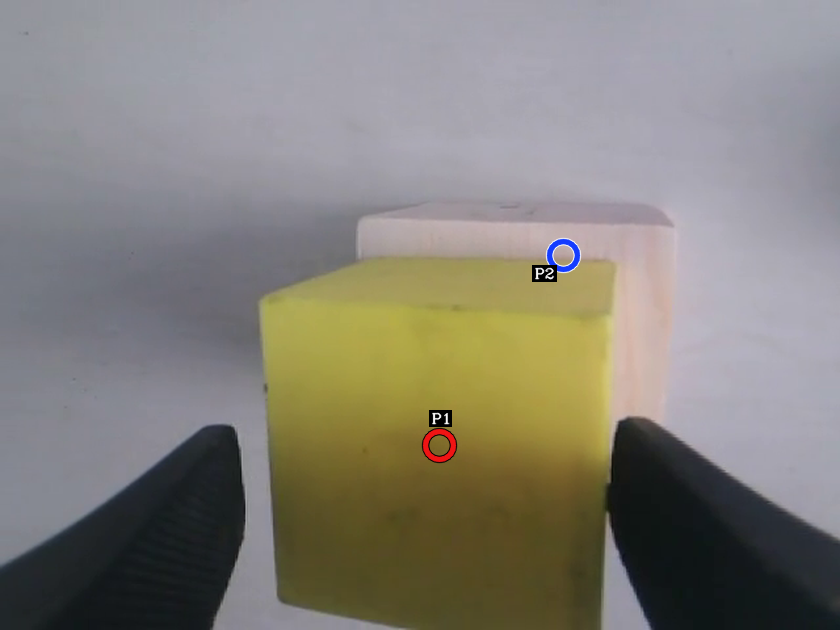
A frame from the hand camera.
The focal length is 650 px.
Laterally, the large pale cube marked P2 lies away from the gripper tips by 0.034 m right.
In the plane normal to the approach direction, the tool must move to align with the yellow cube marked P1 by 0.002 m right and 0.012 m up.
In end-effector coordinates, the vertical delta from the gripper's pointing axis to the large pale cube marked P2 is 0.028 m up.
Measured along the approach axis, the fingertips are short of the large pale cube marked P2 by 0.046 m.
